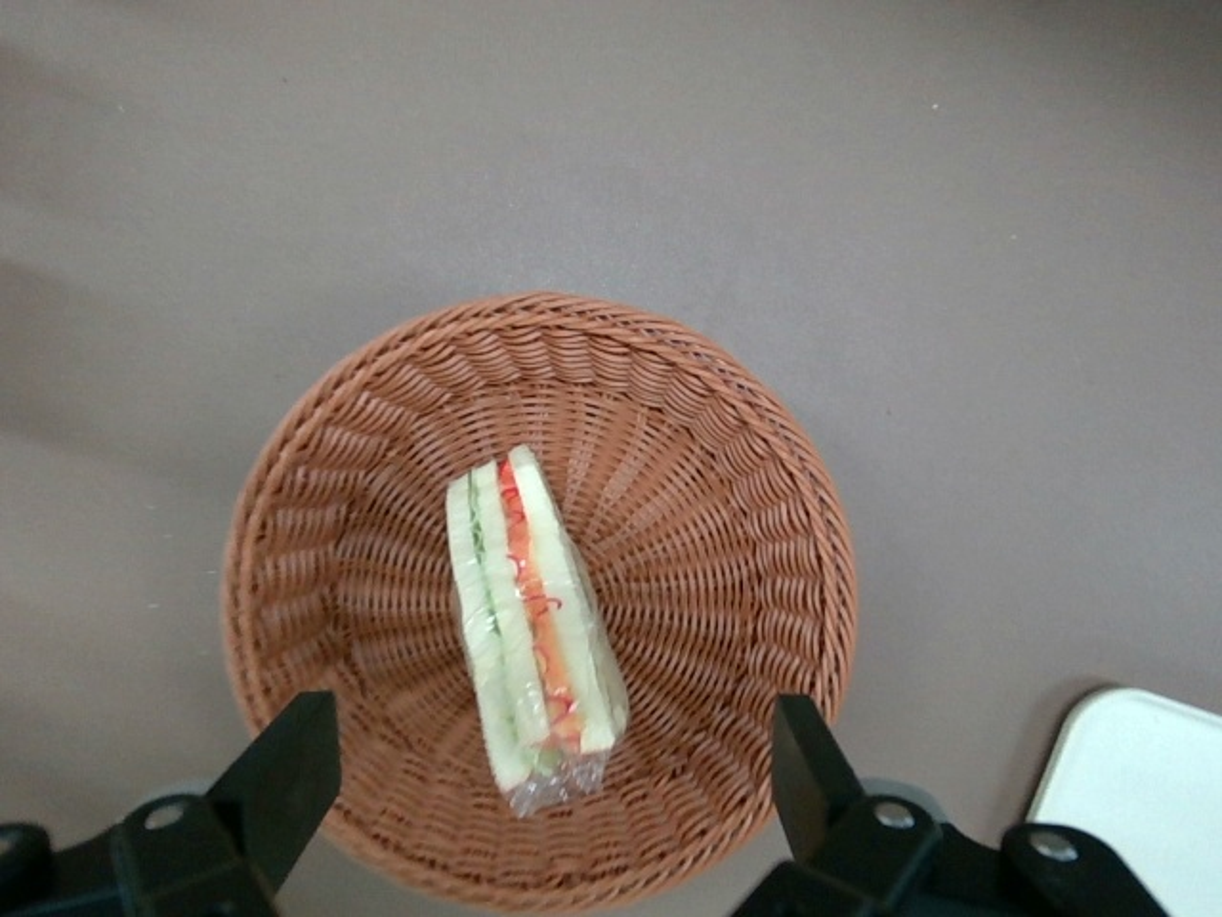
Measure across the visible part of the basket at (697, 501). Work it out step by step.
Real size ≈ 29.0 cm
Opposite edges: (360, 351), (726, 854)
Apparent size = √((726 − 360)² + (854 − 351)²) = 622 px
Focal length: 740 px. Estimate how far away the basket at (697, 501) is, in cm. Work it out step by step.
Distance from the camera = focal length × real size ÷ apparent size = 740 × 29.0 ÷ 622 = 34.5 cm
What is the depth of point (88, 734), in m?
0.397
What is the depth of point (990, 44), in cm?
38.0
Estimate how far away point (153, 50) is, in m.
0.369
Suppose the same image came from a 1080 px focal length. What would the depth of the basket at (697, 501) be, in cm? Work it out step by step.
Distance from the camera = focal length × real size ÷ apparent size = 1080 × 29.0 ÷ 622 = 50.4 cm
